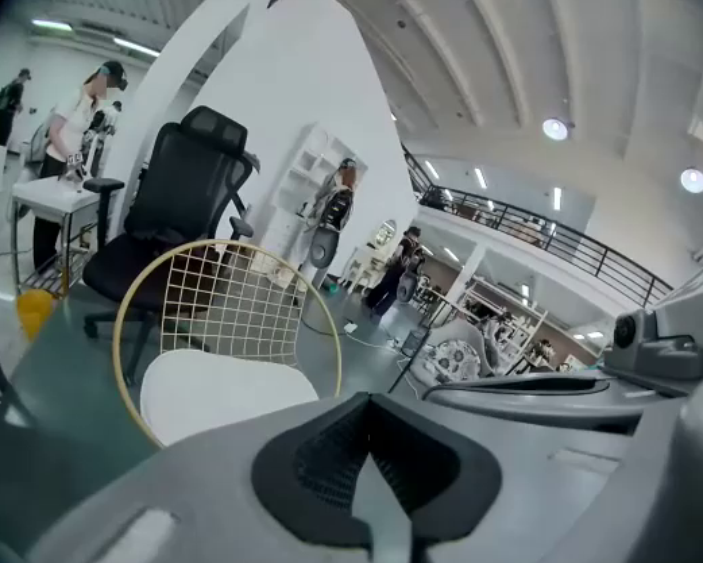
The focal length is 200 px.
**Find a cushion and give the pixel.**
column 221, row 393

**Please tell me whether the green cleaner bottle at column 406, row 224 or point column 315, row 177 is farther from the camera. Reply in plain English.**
No green cleaner bottle in view, so I can't say.

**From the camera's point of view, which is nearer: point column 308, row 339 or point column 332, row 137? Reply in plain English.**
Point column 308, row 339 is in front.

